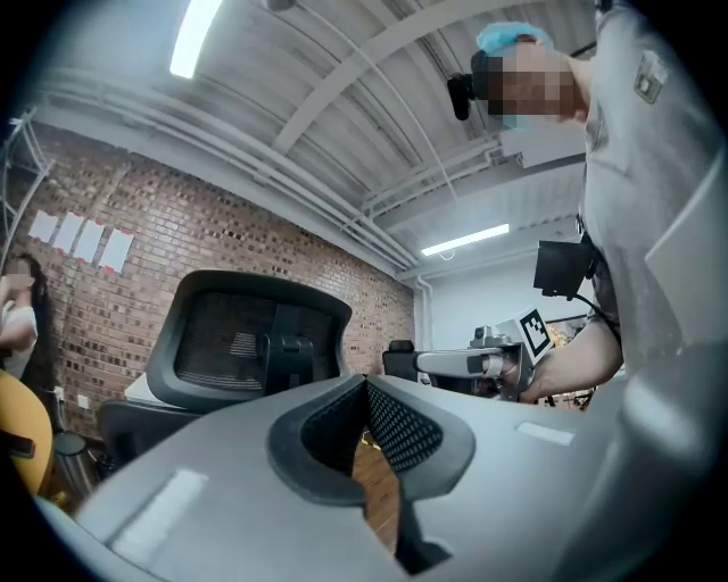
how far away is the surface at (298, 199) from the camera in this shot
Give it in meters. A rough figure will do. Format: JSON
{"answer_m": 1.69}
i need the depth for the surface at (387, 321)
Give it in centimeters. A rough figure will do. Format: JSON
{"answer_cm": 295}
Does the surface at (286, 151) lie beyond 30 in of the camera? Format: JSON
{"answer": true}
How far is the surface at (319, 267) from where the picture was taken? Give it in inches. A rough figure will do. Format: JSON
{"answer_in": 81}
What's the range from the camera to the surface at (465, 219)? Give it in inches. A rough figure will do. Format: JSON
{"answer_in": 95}
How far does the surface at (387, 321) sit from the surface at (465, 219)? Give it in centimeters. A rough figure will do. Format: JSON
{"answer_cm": 215}
